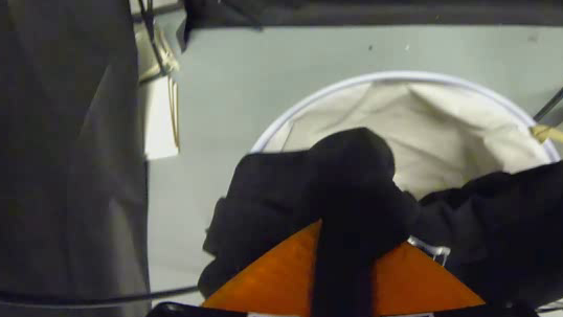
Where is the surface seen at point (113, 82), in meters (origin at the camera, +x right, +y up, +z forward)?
(-0.453, 0.196, 0.791)

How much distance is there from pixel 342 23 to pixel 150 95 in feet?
2.16

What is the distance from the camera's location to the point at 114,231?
0.81 m

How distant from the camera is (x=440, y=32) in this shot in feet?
2.80

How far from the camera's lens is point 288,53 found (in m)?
0.94

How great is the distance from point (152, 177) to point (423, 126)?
75.9 cm

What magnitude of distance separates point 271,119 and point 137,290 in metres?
0.71

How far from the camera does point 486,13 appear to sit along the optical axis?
782mm

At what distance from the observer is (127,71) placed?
834 mm

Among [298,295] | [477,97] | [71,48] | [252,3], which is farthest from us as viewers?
[252,3]

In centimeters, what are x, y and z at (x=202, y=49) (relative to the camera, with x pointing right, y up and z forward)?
(-27.0, 38.8, 102.5)

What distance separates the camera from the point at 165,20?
98.1cm

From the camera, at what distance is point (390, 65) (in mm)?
859

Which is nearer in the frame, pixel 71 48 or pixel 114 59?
pixel 71 48

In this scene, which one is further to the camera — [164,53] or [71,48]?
[164,53]

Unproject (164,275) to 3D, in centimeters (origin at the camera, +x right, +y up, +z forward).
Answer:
(-33.1, -38.7, 85.2)

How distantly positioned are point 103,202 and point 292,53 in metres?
0.72

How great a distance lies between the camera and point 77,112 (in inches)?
27.46

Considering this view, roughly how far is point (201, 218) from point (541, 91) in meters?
1.03

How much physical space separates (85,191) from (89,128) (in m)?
0.18

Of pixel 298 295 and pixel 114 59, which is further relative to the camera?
pixel 114 59

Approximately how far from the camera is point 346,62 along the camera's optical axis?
889 millimetres

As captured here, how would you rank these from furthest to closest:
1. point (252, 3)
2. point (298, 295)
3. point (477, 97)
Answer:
point (252, 3) → point (477, 97) → point (298, 295)
